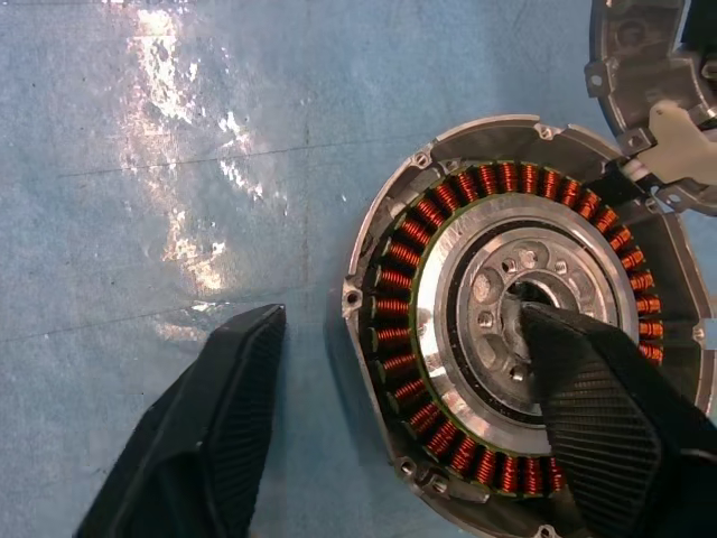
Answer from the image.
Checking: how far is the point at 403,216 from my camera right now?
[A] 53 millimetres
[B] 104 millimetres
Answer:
B
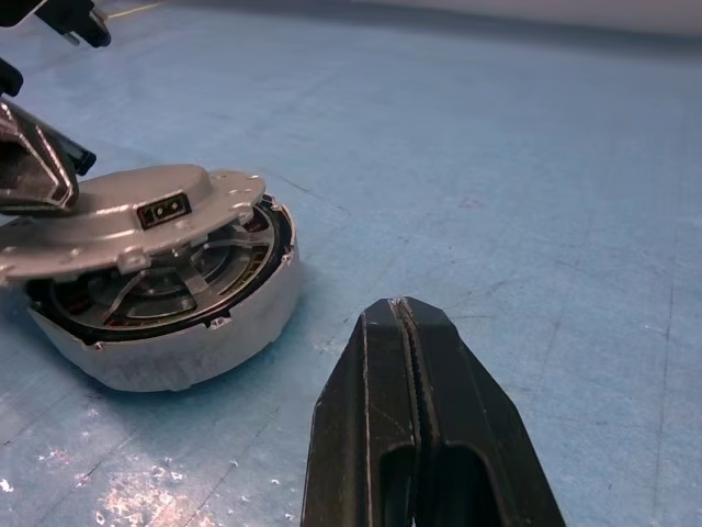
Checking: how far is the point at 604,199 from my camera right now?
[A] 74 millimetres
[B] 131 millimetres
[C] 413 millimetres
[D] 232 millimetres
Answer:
D
